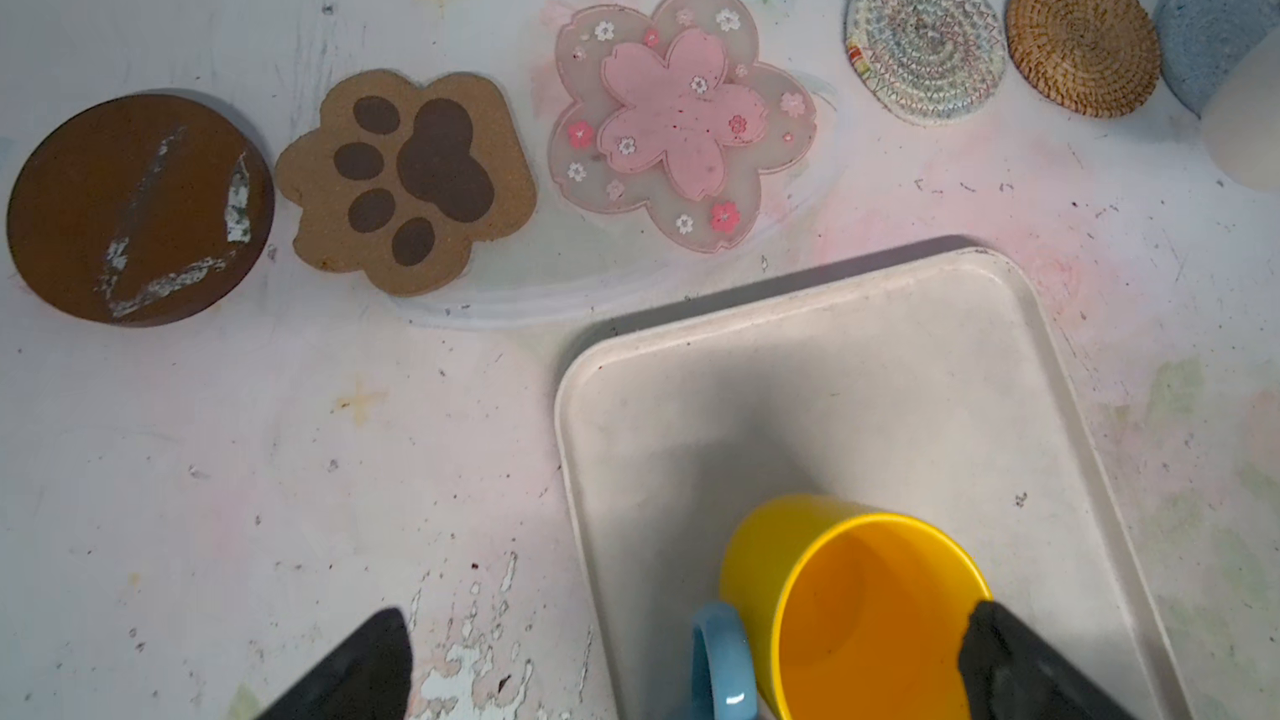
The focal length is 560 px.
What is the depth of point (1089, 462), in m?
0.308
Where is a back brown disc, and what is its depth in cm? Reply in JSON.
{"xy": [143, 195], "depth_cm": 27.4}
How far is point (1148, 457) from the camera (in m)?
0.324
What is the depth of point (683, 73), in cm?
33.3
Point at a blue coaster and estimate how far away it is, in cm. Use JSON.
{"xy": [1217, 16], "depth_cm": 39.3}
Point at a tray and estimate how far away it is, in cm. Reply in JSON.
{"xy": [881, 387], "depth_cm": 30.7}
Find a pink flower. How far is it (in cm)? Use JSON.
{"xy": [680, 124], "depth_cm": 32.5}
